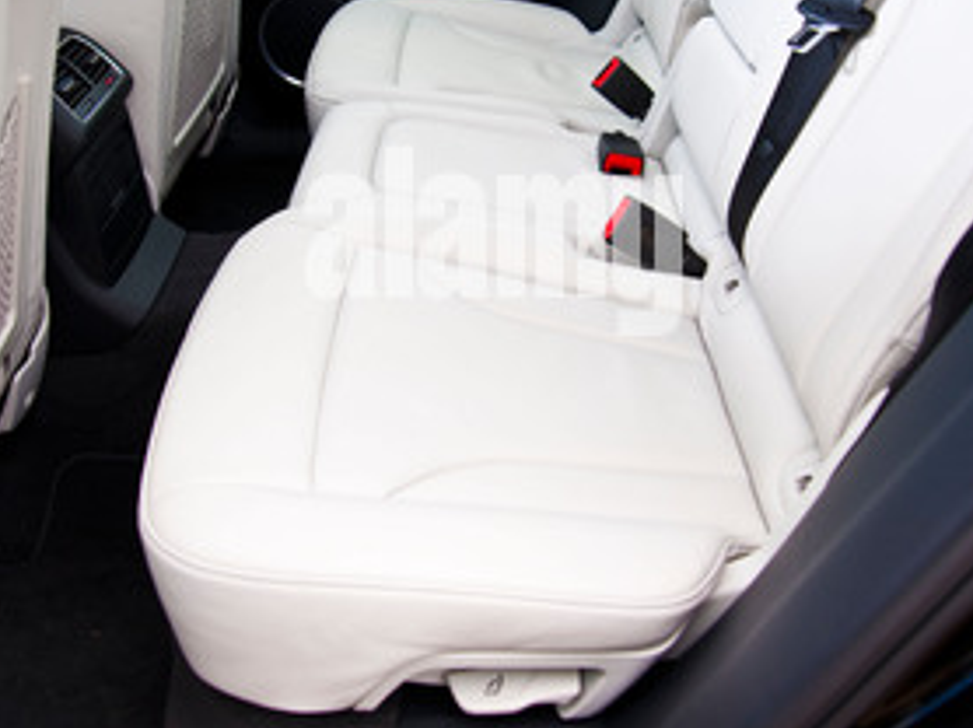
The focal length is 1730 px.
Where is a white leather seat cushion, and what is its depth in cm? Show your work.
Pixel: (428, 474)
Edges: (148, 467), (750, 488)
Apparent span = sqrt((750 - 148)**2 + (488 - 467)**2) = 602 px
Actual span ~ 41.9 cm
Depth = focal length * actual span / apparent span = 1730 * 41.9 / 602 = 120.4 cm
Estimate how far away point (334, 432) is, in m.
1.221
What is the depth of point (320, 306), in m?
1.352
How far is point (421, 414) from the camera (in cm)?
125.3
